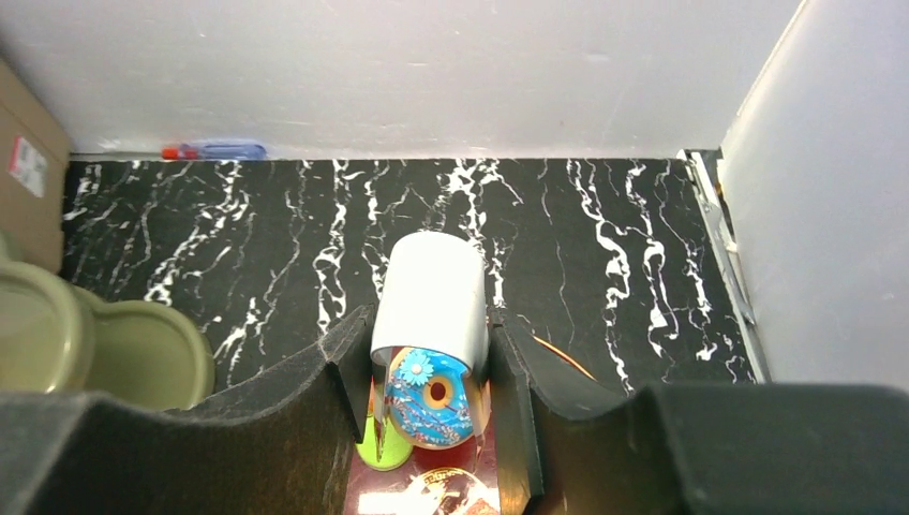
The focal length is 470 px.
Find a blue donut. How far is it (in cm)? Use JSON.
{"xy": [430, 410], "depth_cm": 11.5}
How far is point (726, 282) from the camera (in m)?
0.441
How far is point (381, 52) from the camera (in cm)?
44.1
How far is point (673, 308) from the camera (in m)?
0.427
